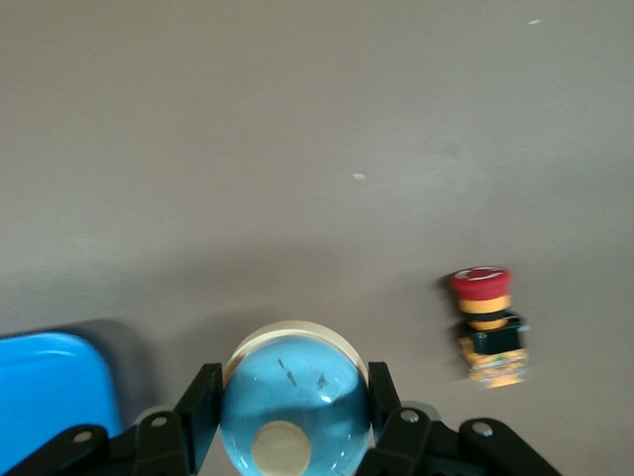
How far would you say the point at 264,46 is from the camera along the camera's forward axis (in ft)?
0.912

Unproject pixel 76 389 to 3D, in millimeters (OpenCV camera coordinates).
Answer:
(-184, 113, 288)

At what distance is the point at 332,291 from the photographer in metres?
0.286

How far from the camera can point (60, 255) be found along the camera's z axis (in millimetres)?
286

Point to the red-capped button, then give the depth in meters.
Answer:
(484, 322), 0.259 meters

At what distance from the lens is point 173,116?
281 mm

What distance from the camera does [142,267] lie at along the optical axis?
0.286m

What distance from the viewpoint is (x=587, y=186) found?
11.03 inches

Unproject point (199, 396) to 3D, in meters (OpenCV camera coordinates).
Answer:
(-0.040, 0.053, 0.129)

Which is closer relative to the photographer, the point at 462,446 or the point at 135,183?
the point at 462,446

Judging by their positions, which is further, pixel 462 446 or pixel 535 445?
pixel 535 445

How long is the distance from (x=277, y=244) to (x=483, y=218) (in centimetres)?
15.3

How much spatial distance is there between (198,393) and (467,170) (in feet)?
0.774

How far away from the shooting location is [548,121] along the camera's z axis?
0.912 ft

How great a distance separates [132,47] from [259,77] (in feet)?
0.316

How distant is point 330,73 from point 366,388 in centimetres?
22.1

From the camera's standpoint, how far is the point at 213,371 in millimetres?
147
